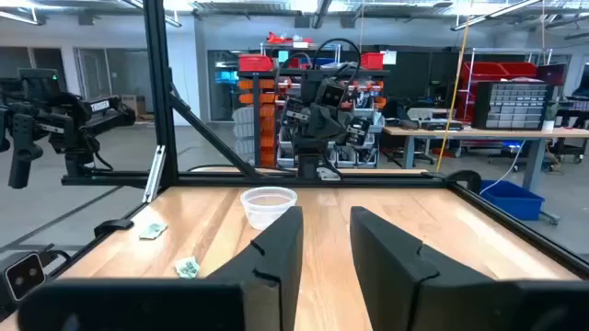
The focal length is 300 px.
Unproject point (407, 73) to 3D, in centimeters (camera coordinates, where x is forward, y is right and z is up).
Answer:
(453.2, 168.5, 143.9)

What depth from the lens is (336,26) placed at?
5045 mm

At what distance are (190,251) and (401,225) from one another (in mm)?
378

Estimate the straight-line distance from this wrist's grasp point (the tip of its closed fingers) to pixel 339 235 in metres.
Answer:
0.427

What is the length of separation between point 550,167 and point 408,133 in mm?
2927

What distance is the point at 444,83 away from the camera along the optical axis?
432.9cm

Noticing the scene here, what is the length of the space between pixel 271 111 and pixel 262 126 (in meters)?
0.175

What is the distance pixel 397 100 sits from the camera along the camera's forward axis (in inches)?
105.27

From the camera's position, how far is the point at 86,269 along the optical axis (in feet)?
1.360

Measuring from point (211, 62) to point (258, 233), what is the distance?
540.1cm

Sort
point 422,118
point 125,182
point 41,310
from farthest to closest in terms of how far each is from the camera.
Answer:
1. point 422,118
2. point 125,182
3. point 41,310

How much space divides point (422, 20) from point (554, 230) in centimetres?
391.2

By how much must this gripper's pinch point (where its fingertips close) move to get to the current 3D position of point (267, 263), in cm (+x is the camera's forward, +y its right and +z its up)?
(-4.5, -1.7, -0.2)

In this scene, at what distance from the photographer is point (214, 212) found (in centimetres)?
61.0

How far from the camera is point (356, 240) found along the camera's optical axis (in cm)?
9.5

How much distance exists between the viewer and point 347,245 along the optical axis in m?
0.491

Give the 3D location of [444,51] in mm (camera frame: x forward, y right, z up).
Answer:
(4527, 2267, 1781)

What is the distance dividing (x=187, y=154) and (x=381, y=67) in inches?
118.82

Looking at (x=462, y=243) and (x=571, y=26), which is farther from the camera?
(x=571, y=26)

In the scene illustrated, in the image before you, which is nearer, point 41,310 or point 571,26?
point 41,310

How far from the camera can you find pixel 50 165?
13.146 feet

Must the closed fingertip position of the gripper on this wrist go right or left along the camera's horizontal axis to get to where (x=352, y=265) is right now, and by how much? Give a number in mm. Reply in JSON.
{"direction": "right", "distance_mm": 71}

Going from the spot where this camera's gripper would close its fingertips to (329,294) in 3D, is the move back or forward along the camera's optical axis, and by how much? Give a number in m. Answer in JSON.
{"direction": "forward", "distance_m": 0.262}

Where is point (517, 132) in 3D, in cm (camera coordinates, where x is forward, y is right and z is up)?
(225.4, 168.9, 26.2)

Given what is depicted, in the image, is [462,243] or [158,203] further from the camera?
[158,203]

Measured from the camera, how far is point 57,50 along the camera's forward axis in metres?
5.090

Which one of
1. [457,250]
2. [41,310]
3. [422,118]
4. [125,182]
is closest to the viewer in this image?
[41,310]
